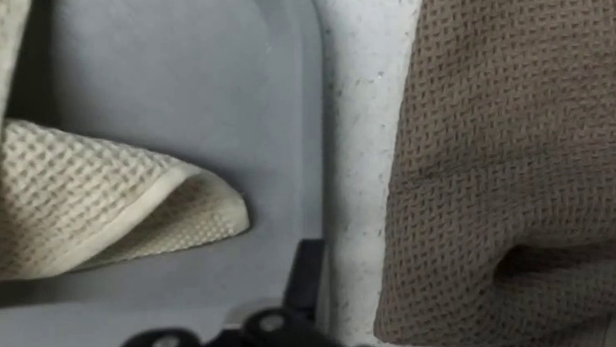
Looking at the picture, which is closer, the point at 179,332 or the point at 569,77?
the point at 179,332

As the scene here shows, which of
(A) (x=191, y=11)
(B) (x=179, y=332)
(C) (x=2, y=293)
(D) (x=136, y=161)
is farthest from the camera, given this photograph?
(C) (x=2, y=293)

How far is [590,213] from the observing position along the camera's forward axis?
22.4 centimetres

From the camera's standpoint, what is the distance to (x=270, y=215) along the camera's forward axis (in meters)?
0.261

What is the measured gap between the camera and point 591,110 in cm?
23.6

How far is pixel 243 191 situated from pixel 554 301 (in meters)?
0.138

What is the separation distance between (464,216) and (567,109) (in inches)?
2.49

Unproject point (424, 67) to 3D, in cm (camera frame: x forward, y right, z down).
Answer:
(23.7, 4.7, -4.2)

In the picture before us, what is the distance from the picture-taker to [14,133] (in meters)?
0.213

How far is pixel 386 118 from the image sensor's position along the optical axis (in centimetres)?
25.7

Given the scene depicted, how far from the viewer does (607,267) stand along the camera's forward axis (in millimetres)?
240

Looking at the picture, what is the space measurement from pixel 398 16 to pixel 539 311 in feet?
0.441

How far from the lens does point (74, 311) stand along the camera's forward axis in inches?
10.55

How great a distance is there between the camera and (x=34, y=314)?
0.268 meters

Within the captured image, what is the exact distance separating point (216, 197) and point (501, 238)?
115 mm

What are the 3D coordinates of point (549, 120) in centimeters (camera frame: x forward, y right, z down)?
(23.9, 10.0, -2.2)

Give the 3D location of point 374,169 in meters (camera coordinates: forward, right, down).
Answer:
(0.262, 0.029, -0.002)

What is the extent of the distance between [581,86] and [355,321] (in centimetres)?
14.3

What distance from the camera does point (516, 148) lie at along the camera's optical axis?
0.240 metres

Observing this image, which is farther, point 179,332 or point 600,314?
point 600,314

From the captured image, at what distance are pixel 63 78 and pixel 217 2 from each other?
0.219 ft

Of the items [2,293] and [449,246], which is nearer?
[449,246]

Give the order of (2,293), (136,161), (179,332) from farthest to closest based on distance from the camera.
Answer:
1. (2,293)
2. (136,161)
3. (179,332)
